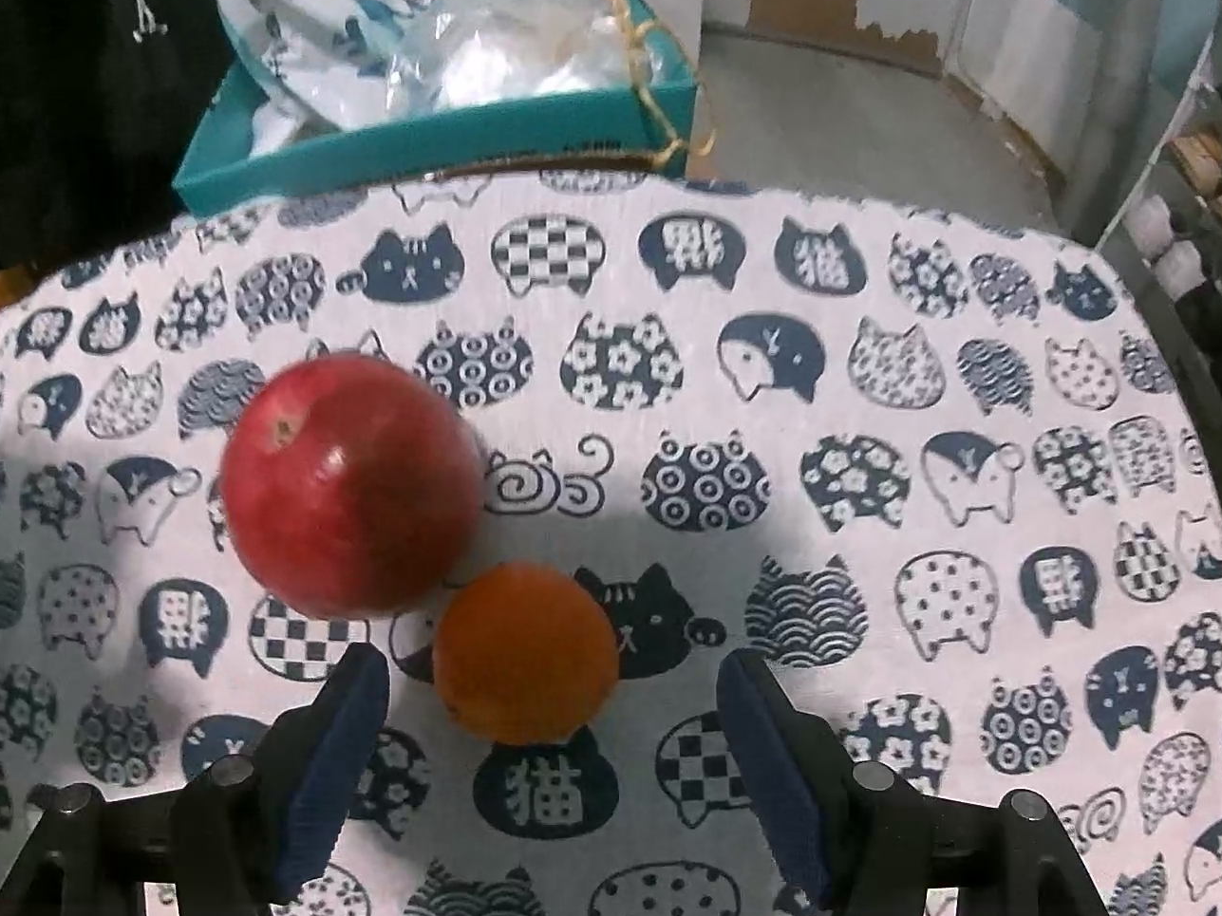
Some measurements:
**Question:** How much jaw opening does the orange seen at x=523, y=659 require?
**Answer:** 4.3 centimeters.

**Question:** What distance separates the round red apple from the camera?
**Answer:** 12.2 centimeters.

